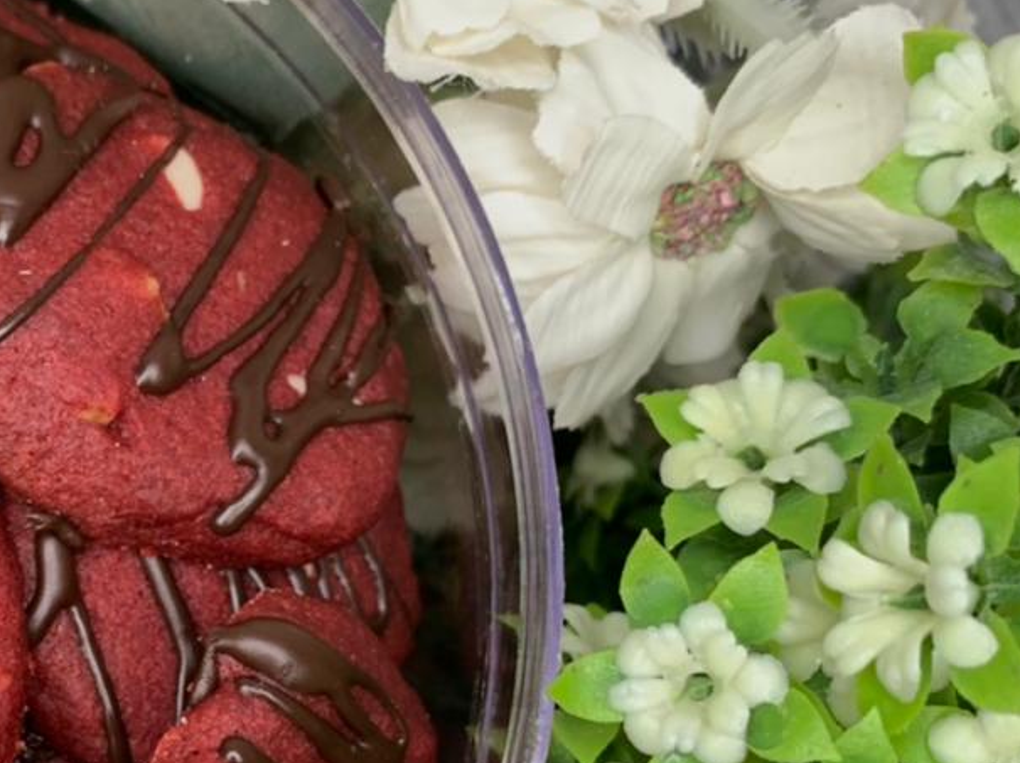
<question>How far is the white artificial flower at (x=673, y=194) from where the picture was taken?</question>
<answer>About 296 mm.</answer>
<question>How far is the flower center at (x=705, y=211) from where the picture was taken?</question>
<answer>About 297 mm.</answer>
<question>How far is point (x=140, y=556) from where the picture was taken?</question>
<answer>About 295 mm.</answer>
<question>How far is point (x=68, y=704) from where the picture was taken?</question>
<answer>About 295 mm.</answer>
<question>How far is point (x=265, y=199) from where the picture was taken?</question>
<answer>About 298 mm.</answer>
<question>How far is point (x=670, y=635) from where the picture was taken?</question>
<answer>About 242 mm.</answer>
